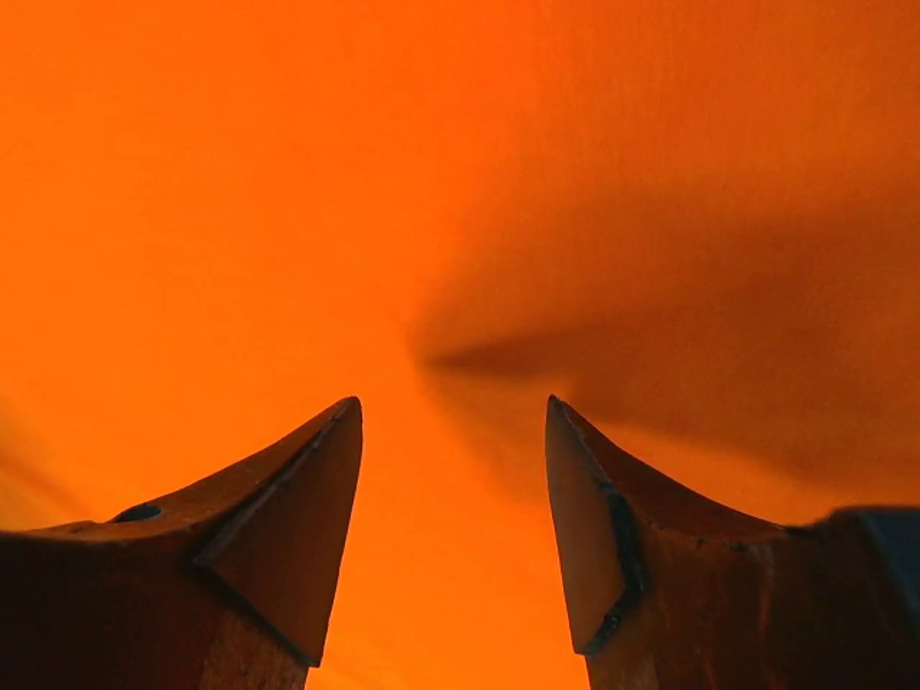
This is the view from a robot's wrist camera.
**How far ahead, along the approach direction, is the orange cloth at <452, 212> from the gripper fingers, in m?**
0.035

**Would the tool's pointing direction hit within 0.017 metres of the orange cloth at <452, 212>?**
no

